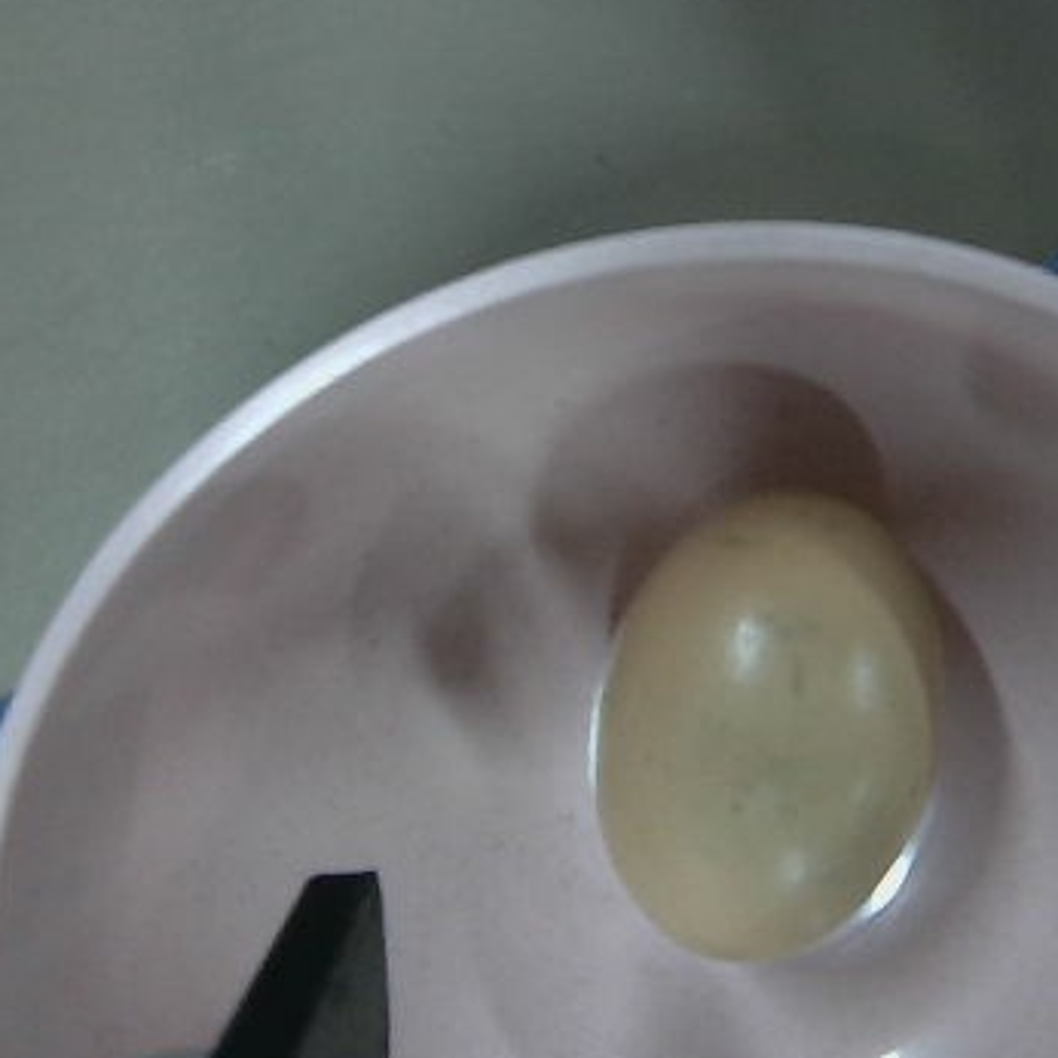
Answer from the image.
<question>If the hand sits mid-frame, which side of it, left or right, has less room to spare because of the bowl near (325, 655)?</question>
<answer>left</answer>
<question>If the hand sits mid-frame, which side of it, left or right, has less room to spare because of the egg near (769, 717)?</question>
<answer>right</answer>
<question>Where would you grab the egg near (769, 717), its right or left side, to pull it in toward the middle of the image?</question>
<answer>left</answer>
